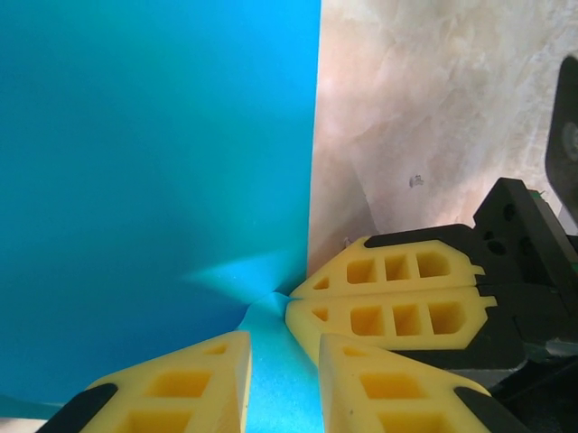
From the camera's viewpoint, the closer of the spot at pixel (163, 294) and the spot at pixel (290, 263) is the spot at pixel (163, 294).
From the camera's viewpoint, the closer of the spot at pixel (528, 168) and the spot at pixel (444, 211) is the spot at pixel (444, 211).
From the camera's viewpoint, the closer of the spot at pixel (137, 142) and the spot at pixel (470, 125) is the spot at pixel (137, 142).
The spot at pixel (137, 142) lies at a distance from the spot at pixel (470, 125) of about 188 mm.
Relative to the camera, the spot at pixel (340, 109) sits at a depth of 122 mm.
